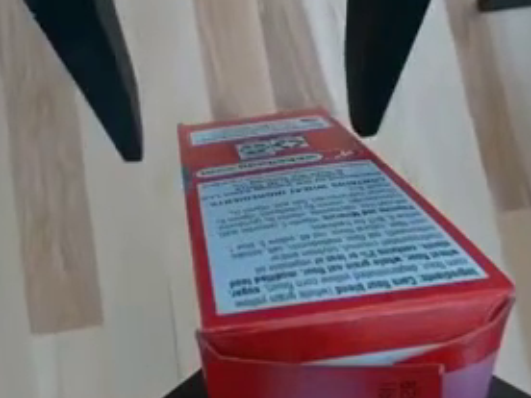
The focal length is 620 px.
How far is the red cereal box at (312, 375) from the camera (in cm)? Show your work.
Real size ≈ 3.7 cm
Opposite edges: (207, 386), (496, 357)
Size in pixels = sqrt((496 - 207)^2 + (386 - 357)^2) = 290 px
Distance from the camera = focal length * real size / size in pixels = 620 * 3.7 / 290 = 7.9 cm
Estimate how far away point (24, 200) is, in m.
0.404
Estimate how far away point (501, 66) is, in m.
0.436
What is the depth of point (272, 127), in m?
0.149
